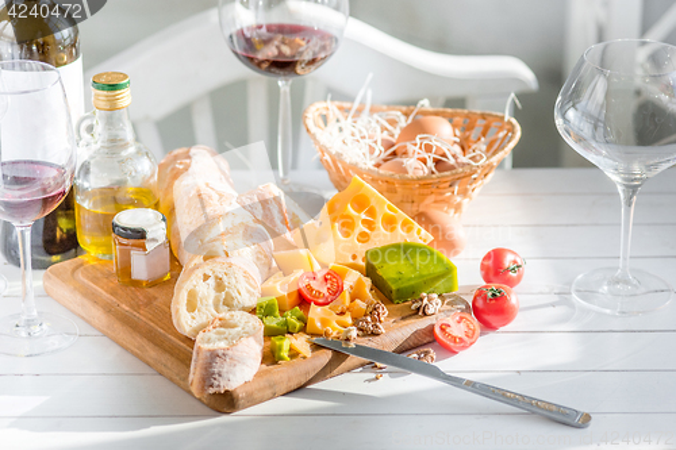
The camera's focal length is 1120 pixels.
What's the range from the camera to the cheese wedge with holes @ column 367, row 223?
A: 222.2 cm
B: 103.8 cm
B
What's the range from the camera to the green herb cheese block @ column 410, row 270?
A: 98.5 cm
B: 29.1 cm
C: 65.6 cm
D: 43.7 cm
A
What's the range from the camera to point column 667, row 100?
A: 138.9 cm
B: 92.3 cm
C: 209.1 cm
B
